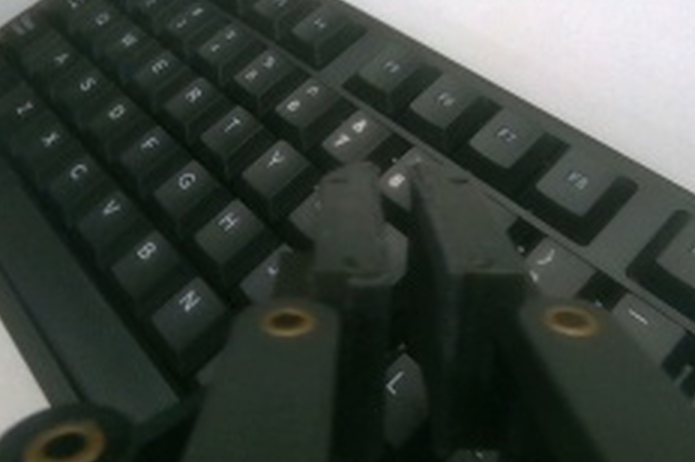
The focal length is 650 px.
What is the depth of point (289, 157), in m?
0.162
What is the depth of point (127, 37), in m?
0.206
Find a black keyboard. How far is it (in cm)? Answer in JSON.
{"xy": [127, 136], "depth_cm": 18.2}
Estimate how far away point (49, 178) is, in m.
0.182
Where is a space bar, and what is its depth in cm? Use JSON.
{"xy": [109, 367], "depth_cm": 14.3}
